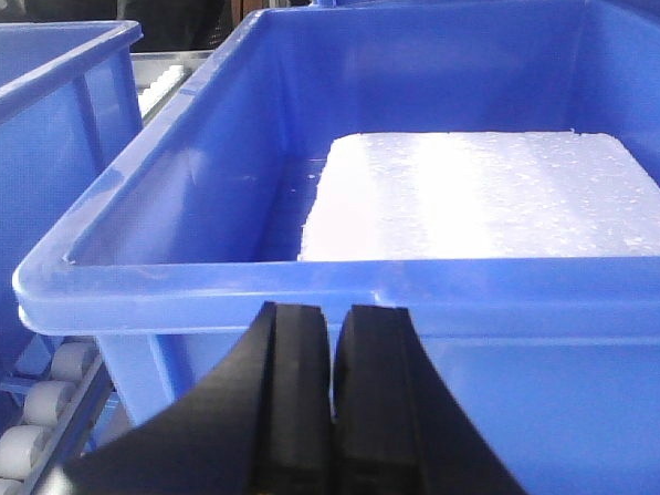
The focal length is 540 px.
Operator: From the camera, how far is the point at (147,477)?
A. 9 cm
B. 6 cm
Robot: B
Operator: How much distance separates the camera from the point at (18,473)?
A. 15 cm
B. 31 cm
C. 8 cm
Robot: B
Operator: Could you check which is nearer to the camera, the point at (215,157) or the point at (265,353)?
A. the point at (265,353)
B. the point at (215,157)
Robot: A
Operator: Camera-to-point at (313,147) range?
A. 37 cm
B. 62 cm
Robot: B
